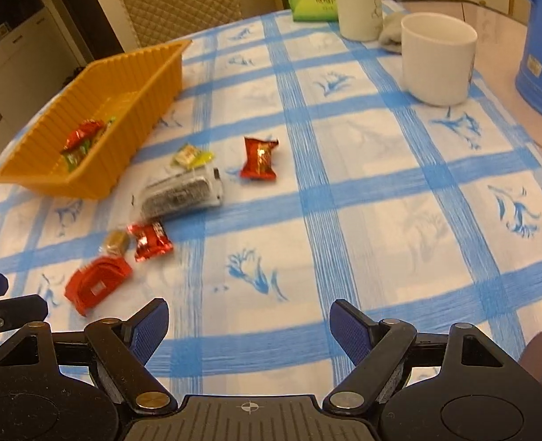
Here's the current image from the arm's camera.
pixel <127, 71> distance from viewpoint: 45.2 cm
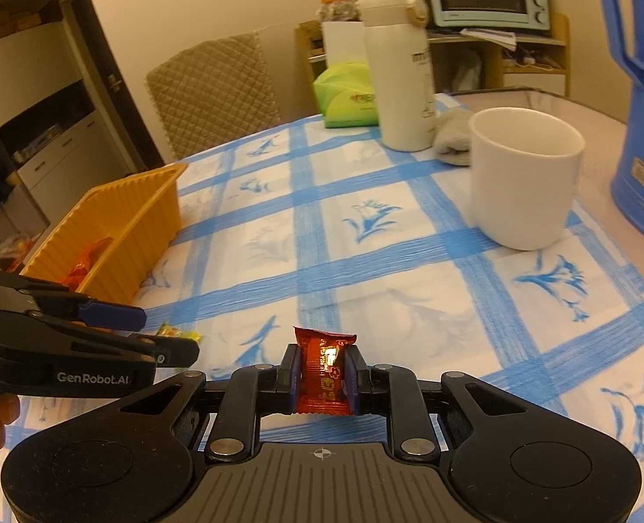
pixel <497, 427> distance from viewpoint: 5.6 cm
